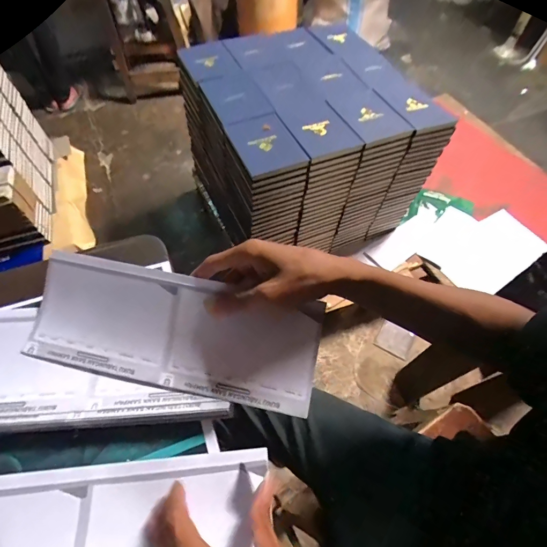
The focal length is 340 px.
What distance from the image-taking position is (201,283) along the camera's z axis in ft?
1.141

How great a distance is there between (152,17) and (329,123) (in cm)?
209.2

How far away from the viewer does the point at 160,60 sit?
2.147 meters

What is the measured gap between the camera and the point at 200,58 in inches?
41.59

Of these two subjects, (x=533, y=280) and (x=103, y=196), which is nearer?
(x=533, y=280)

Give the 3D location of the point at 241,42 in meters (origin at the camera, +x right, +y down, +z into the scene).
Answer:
(-0.105, -0.758, 1.110)

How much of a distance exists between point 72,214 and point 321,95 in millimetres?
1062

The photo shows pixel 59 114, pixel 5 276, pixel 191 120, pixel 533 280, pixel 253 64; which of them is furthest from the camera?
pixel 59 114

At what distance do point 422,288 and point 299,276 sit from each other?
0.126 meters

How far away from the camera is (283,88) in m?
0.959

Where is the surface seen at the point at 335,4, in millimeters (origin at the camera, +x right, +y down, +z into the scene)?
(398, -1734, 2175)

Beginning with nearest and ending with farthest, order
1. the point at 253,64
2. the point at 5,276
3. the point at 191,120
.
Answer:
1. the point at 5,276
2. the point at 253,64
3. the point at 191,120

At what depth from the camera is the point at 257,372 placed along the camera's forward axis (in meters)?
0.341

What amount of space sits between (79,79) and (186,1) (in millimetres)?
837

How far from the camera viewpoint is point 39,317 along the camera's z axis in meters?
0.373

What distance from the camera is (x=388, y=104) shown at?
0.924 m

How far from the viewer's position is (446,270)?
1.452m

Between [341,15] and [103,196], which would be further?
[341,15]

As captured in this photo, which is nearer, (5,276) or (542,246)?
(5,276)

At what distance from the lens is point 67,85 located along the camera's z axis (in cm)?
198.4

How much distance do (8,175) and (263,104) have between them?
889 millimetres

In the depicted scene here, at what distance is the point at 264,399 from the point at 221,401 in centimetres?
4.2

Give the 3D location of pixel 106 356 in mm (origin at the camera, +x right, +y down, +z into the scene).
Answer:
(-176, 87, 356)
